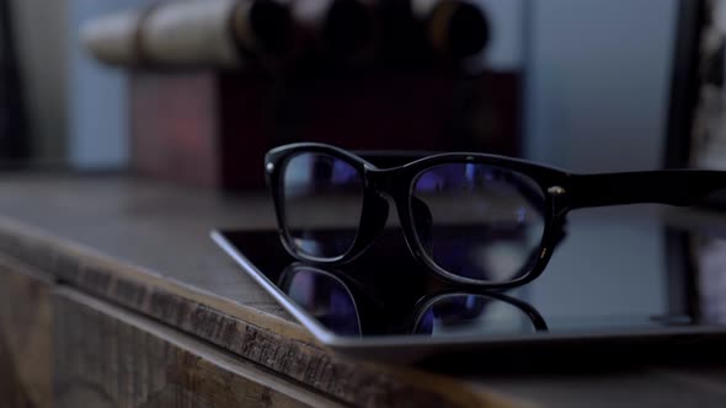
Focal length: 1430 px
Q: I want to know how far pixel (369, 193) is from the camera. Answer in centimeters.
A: 51.5 centimeters
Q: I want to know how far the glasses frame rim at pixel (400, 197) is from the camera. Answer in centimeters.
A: 50.5 centimeters
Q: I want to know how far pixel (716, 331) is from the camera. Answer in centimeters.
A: 42.5 centimeters
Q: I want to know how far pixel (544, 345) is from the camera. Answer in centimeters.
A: 41.8 centimeters
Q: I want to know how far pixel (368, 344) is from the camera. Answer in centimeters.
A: 40.7 centimeters
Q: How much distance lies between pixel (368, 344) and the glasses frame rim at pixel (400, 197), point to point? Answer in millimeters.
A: 108 millimeters
